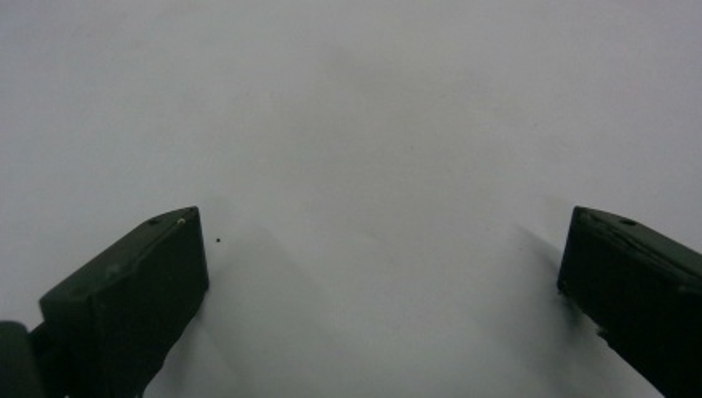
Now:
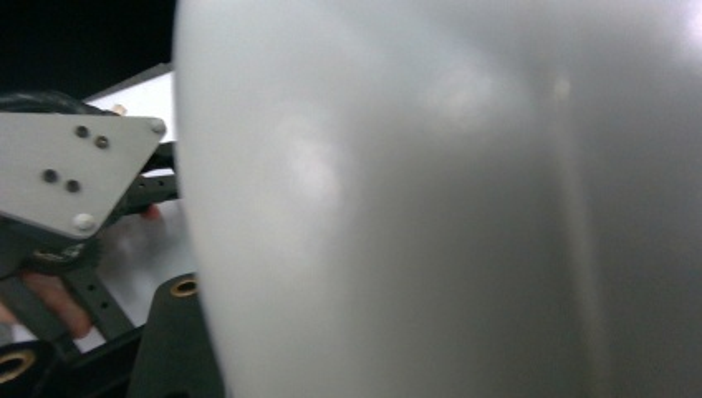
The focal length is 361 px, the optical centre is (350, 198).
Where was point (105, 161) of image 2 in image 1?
out of view
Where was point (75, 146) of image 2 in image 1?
out of view
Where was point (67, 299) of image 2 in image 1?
out of view
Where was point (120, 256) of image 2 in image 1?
out of view
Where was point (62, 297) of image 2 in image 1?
out of view
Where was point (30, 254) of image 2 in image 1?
out of view
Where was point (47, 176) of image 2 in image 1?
out of view
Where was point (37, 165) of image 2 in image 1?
out of view
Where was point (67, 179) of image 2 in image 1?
out of view
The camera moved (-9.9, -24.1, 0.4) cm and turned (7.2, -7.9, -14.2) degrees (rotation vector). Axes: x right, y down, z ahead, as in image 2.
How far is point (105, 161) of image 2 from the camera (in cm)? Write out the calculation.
In image 1: out of view, so can't triangulate
Estimated depth ≈ 14.4 cm
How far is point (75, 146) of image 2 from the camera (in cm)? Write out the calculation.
In image 1: out of view, so can't triangulate
Estimated depth ≈ 13.8 cm
